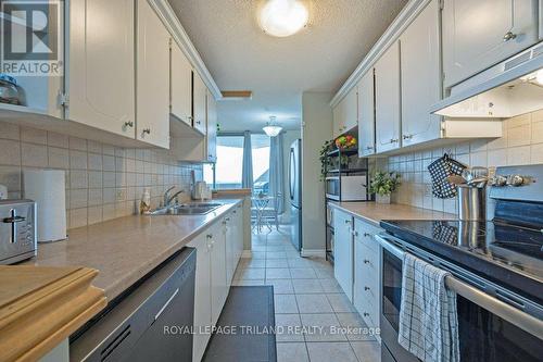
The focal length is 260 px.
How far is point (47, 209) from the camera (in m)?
1.015
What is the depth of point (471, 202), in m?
1.439
